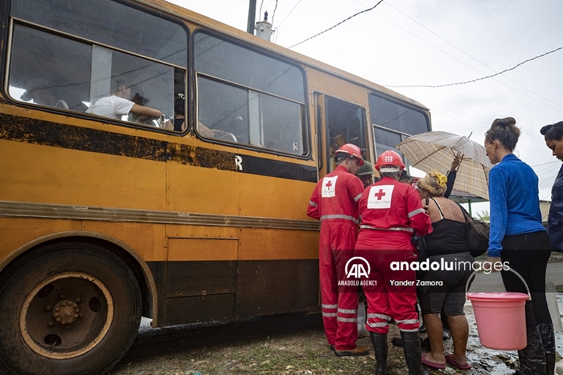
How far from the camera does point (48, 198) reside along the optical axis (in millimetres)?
2915

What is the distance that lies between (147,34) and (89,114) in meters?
0.97

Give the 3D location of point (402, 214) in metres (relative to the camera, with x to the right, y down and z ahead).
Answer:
(1.05, 0.23, 3.52)

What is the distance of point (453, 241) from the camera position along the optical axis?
3.71 m

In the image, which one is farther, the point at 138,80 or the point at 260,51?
the point at 260,51

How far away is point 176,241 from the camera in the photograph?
3470 millimetres

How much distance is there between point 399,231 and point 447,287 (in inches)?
30.1

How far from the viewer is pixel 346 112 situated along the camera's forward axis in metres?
5.44

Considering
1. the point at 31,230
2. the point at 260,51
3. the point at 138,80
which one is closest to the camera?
the point at 31,230

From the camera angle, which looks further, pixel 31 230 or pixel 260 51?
pixel 260 51

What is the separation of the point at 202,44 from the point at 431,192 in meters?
2.63

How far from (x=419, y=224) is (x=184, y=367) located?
92.9 inches

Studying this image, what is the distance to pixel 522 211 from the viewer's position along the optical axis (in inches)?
122

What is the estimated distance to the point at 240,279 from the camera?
12.6 ft

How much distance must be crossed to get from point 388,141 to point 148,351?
158 inches

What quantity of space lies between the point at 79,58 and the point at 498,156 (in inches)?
137

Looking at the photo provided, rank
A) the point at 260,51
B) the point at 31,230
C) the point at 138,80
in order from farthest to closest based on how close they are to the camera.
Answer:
the point at 260,51, the point at 138,80, the point at 31,230

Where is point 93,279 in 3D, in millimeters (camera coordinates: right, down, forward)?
(-1437, 703, 3075)

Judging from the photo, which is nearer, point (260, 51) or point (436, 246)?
point (436, 246)

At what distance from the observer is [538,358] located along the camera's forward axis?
9.60ft

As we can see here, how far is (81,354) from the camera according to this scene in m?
2.99

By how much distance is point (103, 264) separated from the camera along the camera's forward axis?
3.11 meters

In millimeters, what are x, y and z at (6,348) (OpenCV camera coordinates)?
(-1870, 1095, 2715)
